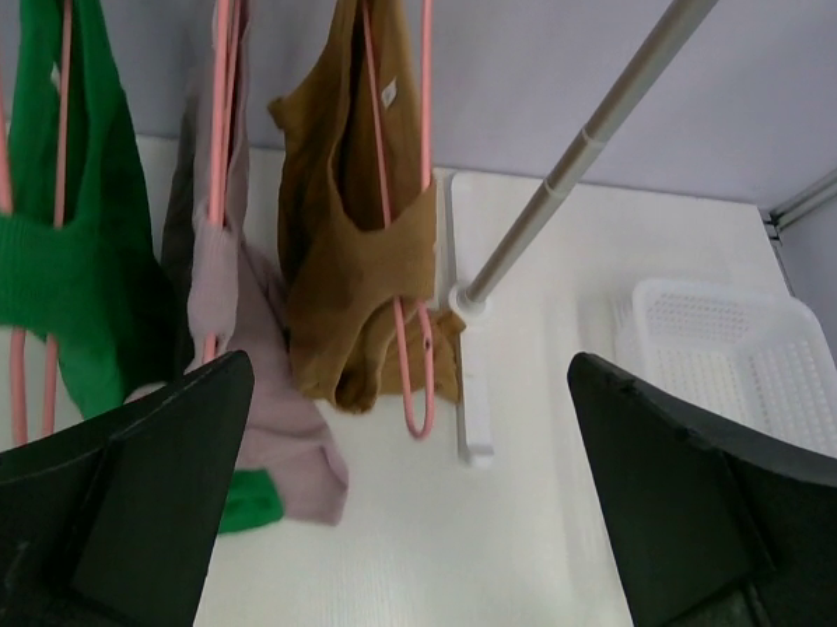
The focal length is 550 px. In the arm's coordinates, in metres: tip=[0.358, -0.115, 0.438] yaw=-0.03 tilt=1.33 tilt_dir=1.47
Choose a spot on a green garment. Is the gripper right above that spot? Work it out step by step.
Green garment: pixel (86, 283)
Spot straight below the gripper: (295, 506)
Error right in the image: about -0.129 m
Error up in the image: about 0.071 m
Image right, in the arm's axes = (cos(yaw), sin(yaw)) = (cos(-0.03), sin(-0.03)) = (1.000, -0.030)
Image up, in the arm's axes = (-sin(yaw), cos(yaw)) = (0.030, 1.000)
Move = error right * image right + error up * image up = -0.129 * (1.000, -0.030) + 0.071 * (0.030, 1.000) = (-0.127, 0.075) m
Goal = tip + move = (0.358, -0.115) + (-0.127, 0.075) = (0.231, -0.040) m
Distance to move = sqrt((-0.127)^2 + 0.075^2) = 0.147 m
Lined up (within 0.02 m)? 0.147 >= 0.02, so no
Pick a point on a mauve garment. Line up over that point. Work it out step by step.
Mauve garment: pixel (234, 304)
Spot straight below the gripper: (295, 506)
Error right in the image: about -0.057 m
Error up in the image: about 0.050 m
Image right, in the arm's axes = (cos(yaw), sin(yaw)) = (cos(-0.03), sin(-0.03)) = (1.000, -0.030)
Image up, in the arm's axes = (-sin(yaw), cos(yaw)) = (0.030, 1.000)
Move = error right * image right + error up * image up = -0.057 * (1.000, -0.030) + 0.050 * (0.030, 1.000) = (-0.056, 0.052) m
Goal = tip + move = (0.358, -0.115) + (-0.056, 0.052) = (0.302, -0.063) m
Distance to move = sqrt((-0.056)^2 + 0.052^2) = 0.076 m
Lined up to begin with (within 0.02 m)? 0.076 >= 0.02, so no
